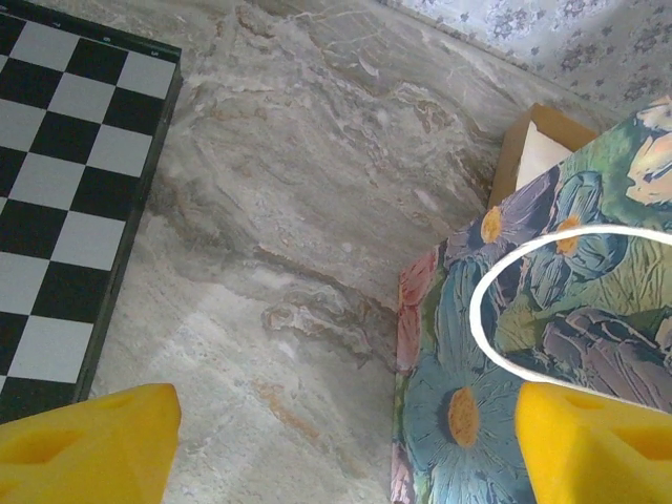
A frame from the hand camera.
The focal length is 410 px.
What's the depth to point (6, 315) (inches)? 10.7 inches
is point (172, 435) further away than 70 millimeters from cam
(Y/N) Y
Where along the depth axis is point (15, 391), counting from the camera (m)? 0.260 meters
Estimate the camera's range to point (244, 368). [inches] 13.6 inches
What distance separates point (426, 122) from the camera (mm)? 497 millimeters
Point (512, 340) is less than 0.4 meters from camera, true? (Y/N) Y
